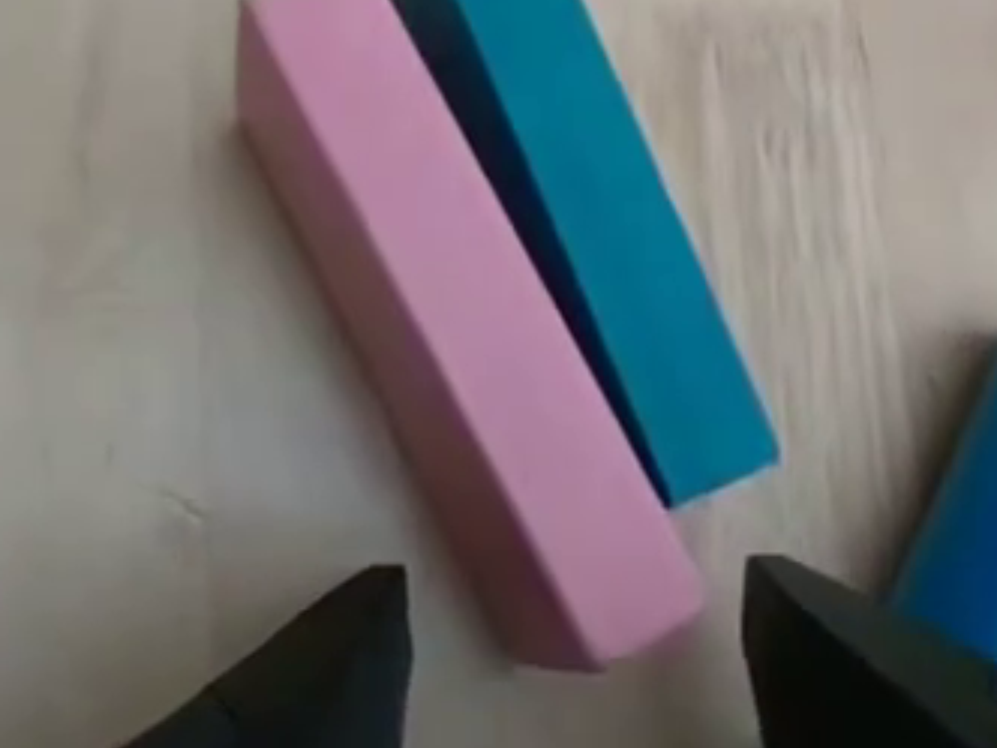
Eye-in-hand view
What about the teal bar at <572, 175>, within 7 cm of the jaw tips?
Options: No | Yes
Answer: Yes
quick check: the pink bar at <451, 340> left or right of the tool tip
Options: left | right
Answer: left
